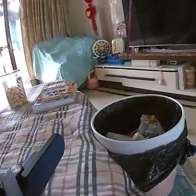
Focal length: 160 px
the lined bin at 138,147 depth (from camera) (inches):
9.6
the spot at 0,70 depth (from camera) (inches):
135.7
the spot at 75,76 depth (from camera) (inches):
79.4
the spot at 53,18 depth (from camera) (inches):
103.3
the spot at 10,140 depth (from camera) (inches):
14.9
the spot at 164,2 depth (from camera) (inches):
48.3
